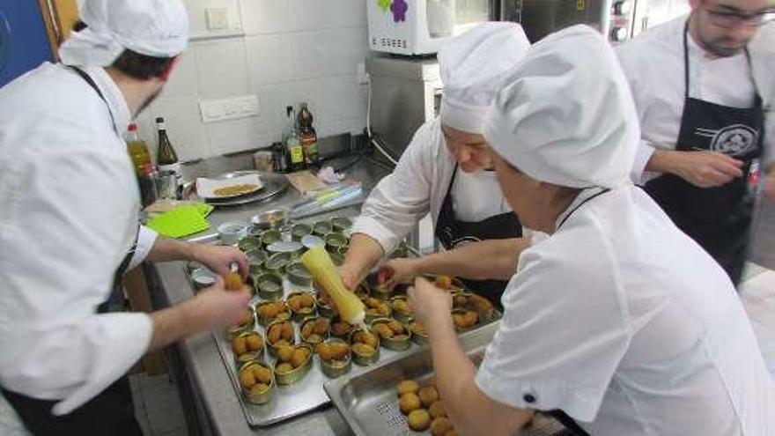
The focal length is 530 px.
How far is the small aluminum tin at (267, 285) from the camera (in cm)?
129.2
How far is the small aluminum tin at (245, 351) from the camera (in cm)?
103.3
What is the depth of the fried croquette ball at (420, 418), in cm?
90.9
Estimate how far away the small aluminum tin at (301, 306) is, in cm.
117.6
